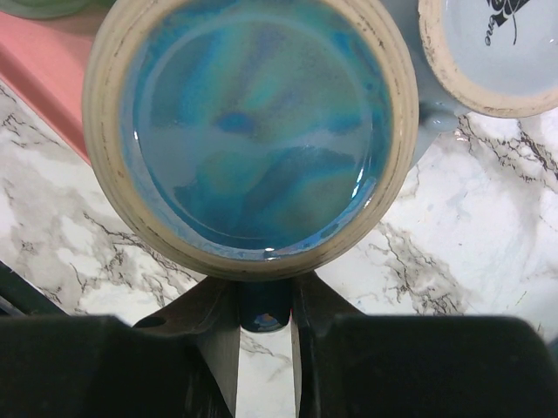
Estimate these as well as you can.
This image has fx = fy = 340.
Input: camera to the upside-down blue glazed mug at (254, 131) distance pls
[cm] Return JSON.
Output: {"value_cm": 8.7}
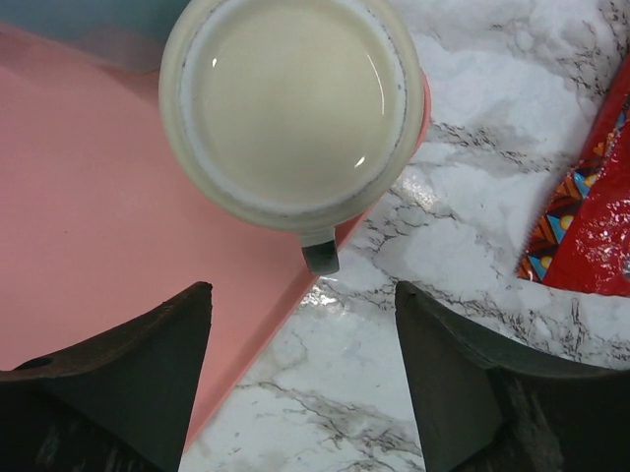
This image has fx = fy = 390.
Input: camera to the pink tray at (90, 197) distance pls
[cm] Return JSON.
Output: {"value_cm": 20.2}
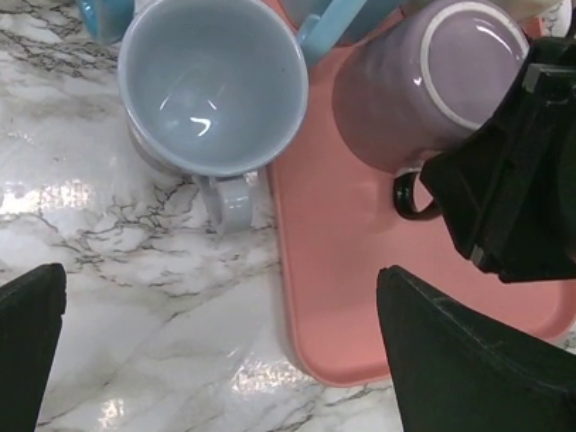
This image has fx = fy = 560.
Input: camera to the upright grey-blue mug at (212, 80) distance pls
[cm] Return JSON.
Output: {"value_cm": 29.4}
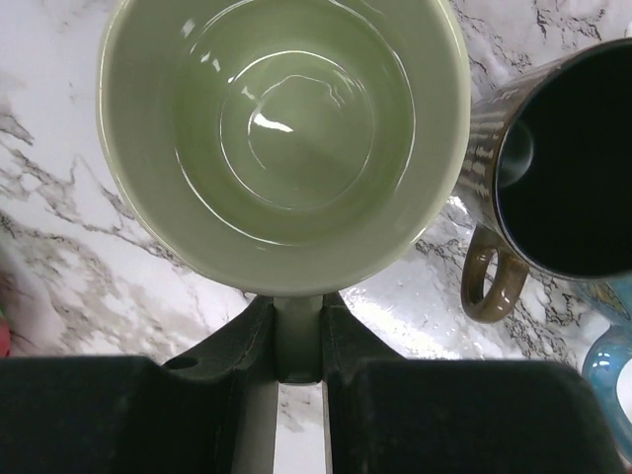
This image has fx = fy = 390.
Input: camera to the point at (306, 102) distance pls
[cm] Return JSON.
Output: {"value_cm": 14.2}
